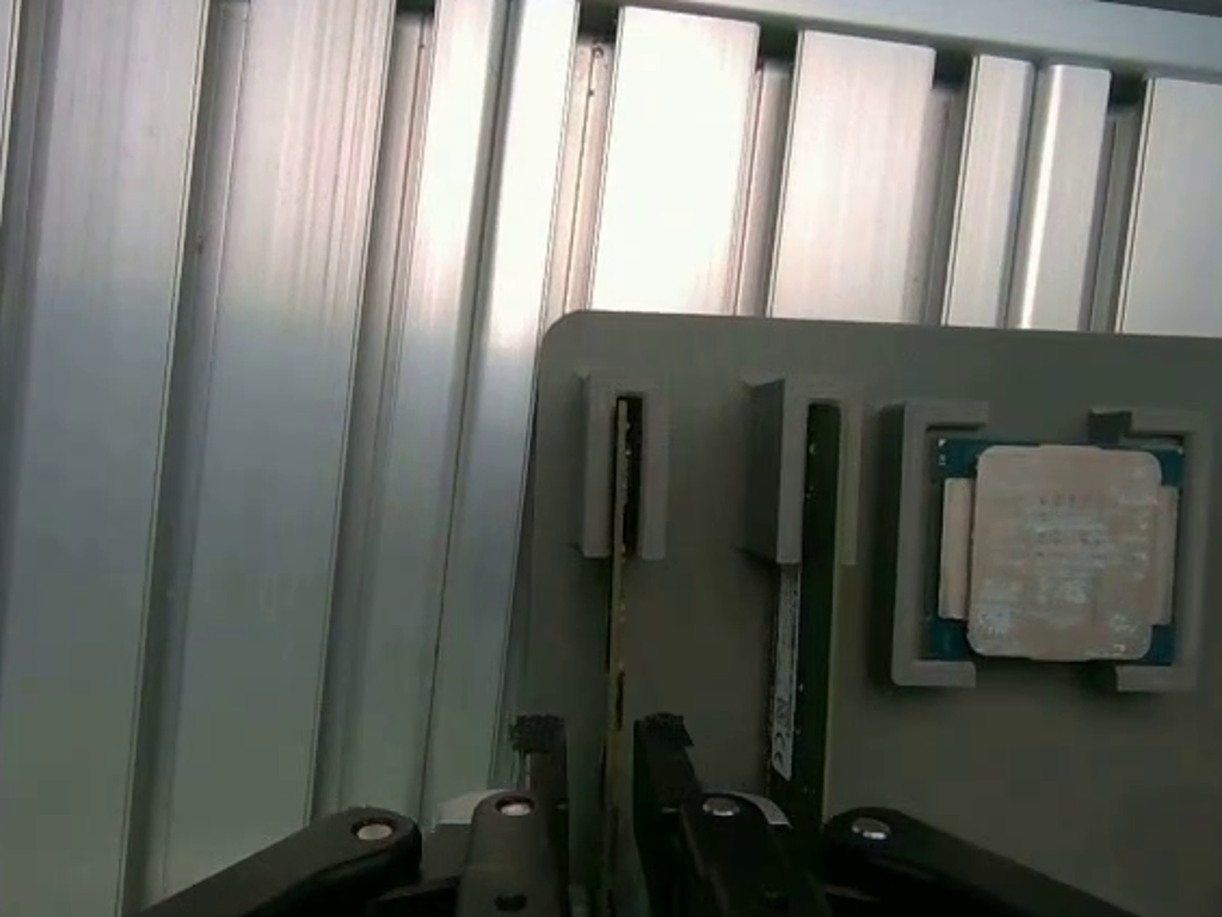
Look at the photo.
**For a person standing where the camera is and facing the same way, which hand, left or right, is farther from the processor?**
left

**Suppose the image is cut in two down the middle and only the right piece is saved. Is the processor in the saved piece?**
yes

